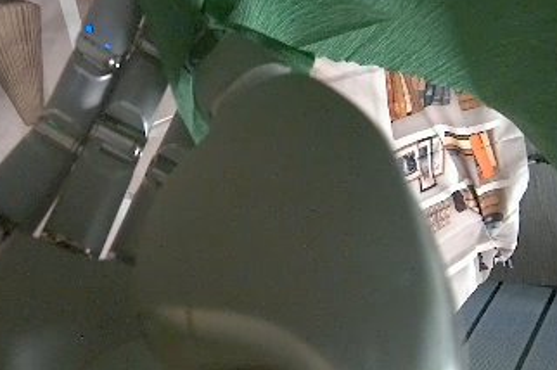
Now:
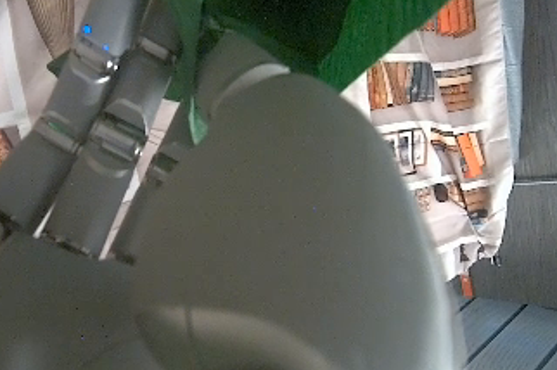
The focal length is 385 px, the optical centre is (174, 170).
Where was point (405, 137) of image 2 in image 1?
[424, 147]
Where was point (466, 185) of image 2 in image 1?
[480, 189]
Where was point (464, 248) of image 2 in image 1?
[482, 256]
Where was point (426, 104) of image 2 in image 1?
[441, 107]
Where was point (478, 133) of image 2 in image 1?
[489, 132]
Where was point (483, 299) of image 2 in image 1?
hidden
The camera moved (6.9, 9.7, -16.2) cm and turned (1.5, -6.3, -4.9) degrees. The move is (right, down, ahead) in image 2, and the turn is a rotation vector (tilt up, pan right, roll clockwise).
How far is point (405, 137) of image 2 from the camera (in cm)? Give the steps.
Same point in image 1: (424, 147)
Lens distortion: small
With the camera's turn undone = (424, 147) rotated by (-1.5, 6.3, 4.9) degrees = (490, 181)
Disparity in x = 490 - 405 = 85 px
Pixels from centre = 490 - 174 = 316 px
Depth = (focal length * move right - pixels from centre * move ahead) / disparity = (385 * 6.9 - 316 * (-16.2)) / 85 = (2656.5 - (-5119.2)) / 85 = 7775.7 / 85 = 91.5 cm
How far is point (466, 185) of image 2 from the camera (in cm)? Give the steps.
Same point in image 1: (480, 189)
Lens distortion: small
With the camera's turn undone = (480, 189) rotated by (-1.5, 6.3, 4.9) degrees = (553, 232)
Disparity in x = 553 - 466 = 87 px
Pixels from centre = 553 - 174 = 379 px
Depth = (focal length * move right - pixels from centre * move ahead) / disparity = (385 * 6.9 - 379 * (-16.2)) / 87 = (2656.5 - (-6139.8)) / 87 = 8796.3 / 87 = 101.1 cm
